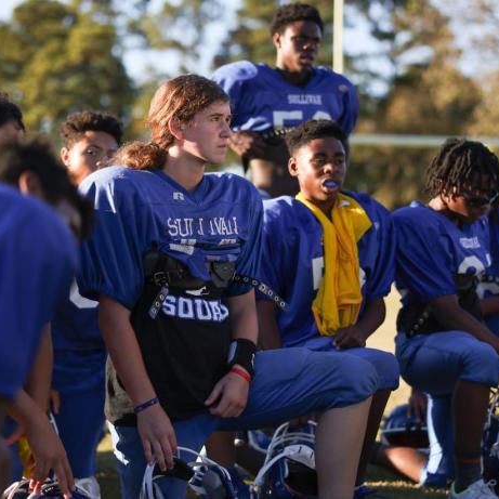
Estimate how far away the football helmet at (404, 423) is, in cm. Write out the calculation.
Endpoints: (380, 433), (428, 433)
Actual span ~ 25.0 cm
Span in the image = 428 - 380 = 48 px
Focal length ~ 1750 px
Depth = focal length * actual span / span in the image = 1750 * 25.0 / 48 = 911.5 cm
